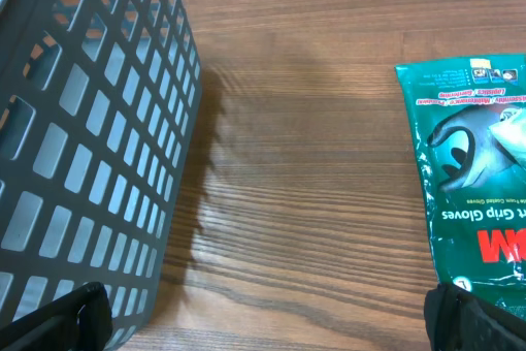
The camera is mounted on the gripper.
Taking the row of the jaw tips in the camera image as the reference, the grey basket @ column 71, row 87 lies above it.
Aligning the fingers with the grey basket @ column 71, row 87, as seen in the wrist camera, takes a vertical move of 3.9 centimeters up.
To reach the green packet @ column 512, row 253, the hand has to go right.
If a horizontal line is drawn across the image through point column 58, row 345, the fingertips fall above it.
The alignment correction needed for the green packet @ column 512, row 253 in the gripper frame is 21.7 centimeters right and 11.9 centimeters down.
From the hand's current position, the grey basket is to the left.
